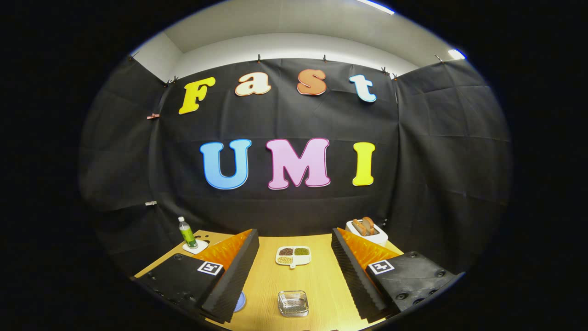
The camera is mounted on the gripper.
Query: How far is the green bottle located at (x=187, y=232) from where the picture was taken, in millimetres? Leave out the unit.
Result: 546
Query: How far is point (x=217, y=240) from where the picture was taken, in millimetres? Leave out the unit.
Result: 707
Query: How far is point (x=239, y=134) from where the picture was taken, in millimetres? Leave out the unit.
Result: 774
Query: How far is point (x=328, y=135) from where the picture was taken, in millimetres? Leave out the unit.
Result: 790
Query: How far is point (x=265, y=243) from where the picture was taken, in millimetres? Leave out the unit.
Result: 705
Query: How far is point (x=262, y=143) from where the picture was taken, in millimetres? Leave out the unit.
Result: 784
